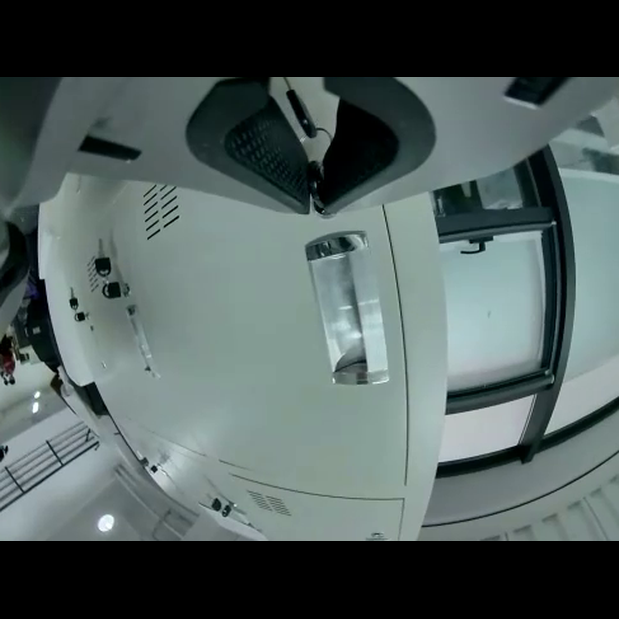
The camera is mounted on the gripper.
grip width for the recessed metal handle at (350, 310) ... 4.2cm
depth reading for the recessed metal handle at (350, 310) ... 13.2cm
